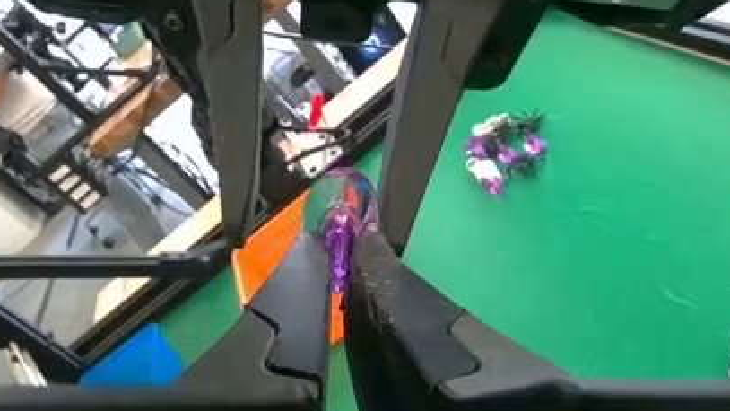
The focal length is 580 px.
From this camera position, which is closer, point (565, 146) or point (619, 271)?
point (619, 271)

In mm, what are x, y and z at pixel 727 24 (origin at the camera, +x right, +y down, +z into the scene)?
(279, -142, 480)

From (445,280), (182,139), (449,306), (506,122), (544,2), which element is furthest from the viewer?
(182,139)

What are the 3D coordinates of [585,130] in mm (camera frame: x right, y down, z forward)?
(181, -63, 505)

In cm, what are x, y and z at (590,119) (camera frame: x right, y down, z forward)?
(18.8, -7.3, 51.3)

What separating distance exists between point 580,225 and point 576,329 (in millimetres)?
85

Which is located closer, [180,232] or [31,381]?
[31,381]

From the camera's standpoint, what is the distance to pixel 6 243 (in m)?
3.673

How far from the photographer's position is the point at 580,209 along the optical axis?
1.494 ft

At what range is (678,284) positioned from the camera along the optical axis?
37.5 cm

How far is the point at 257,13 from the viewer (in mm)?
121

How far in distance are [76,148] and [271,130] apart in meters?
1.336

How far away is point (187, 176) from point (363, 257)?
174.7 centimetres

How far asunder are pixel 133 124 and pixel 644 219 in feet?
5.036

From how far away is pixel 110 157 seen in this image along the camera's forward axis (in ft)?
5.726

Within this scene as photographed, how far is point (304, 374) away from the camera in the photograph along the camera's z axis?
2.41 inches

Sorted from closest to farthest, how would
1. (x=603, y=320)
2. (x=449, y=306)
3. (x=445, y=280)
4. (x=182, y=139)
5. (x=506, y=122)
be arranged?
(x=449, y=306), (x=603, y=320), (x=445, y=280), (x=506, y=122), (x=182, y=139)

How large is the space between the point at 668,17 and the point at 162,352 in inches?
22.00

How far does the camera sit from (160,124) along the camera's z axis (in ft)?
5.714

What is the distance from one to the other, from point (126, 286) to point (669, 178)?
0.668 metres

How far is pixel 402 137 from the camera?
4.71 inches

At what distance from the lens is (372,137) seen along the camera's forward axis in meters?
0.688
